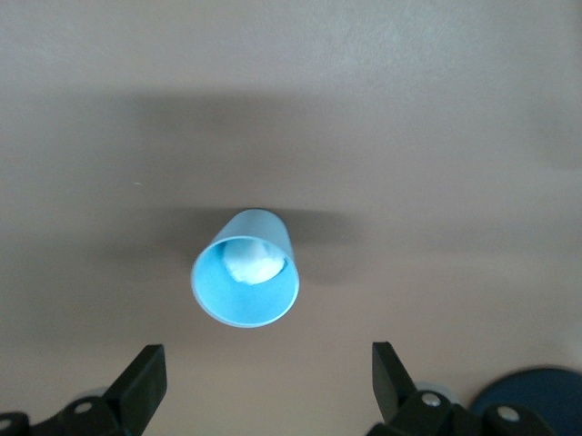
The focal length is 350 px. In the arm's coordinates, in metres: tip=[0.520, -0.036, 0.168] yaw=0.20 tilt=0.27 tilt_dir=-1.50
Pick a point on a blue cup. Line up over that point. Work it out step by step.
Blue cup: at (265, 309)
Spot straight below the gripper: (283, 237)
Error right in the picture ≈ -0.013 m
Error up in the picture ≈ -0.054 m
Picture right, in the arm's axes = (cos(yaw), sin(yaw)) = (cos(0.20), sin(0.20)) = (0.980, 0.199)
Picture up, in the arm's axes = (-sin(yaw), cos(yaw)) = (-0.199, 0.980)
Move = error right · picture right + error up · picture up = -0.013 · (0.980, 0.199) + (-0.054) · (-0.199, 0.980) = (-0.002, -0.056) m
New position = tip + move = (0.520, -0.036) + (-0.002, -0.056) = (0.518, -0.092) m
Length of the move = √((-0.002)² + (-0.056)²) = 0.056 m
Lined up before the move (within 0.02 m)? 0.056 ≥ 0.02, so no
